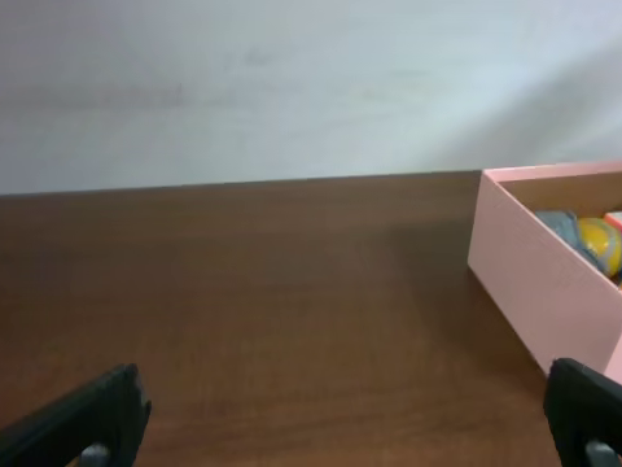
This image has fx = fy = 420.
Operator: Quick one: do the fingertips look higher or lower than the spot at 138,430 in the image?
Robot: In the image, the fingertips appear higher than the spot at 138,430.
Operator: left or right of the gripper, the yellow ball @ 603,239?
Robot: Right, I think.
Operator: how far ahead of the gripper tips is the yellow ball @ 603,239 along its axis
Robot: Approx. 26 cm.
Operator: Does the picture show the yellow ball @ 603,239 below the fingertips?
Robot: No.
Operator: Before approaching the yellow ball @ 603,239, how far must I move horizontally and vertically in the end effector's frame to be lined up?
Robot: The gripper should go 22 cm to the right and 9 cm down.
